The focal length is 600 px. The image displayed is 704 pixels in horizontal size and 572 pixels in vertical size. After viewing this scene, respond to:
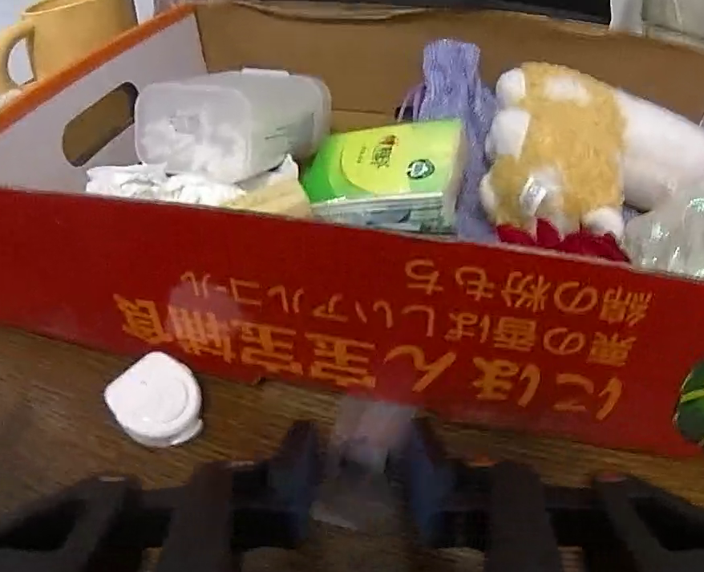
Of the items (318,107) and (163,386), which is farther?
(318,107)

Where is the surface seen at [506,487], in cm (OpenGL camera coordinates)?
(2.4, -3.2, -8.8)

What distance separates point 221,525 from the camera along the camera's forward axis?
0.244ft

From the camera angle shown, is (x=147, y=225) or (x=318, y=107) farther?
(x=318, y=107)

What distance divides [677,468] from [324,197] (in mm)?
164

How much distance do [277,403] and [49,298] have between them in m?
0.09

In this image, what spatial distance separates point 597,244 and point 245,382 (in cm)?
12.1

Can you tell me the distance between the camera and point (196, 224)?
14.7 cm

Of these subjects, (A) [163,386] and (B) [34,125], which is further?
(B) [34,125]

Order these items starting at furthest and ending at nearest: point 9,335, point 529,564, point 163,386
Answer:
point 9,335, point 163,386, point 529,564

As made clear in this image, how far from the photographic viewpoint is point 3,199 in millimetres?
161

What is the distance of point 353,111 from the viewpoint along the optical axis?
1.177ft

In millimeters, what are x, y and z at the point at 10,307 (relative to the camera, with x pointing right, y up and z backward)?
(-130, -8, -202)

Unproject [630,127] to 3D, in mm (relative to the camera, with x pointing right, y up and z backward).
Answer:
(124, 71, -240)

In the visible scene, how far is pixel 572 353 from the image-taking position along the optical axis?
0.14m

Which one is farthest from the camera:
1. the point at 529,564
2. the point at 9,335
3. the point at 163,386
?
the point at 9,335

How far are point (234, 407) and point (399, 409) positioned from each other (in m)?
0.05

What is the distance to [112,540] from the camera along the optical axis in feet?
0.24

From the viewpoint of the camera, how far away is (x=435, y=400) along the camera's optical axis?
0.560 ft

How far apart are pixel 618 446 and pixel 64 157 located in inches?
10.12

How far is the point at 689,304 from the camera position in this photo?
125mm

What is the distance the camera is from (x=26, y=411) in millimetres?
184

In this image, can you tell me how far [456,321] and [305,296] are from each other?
3.9cm
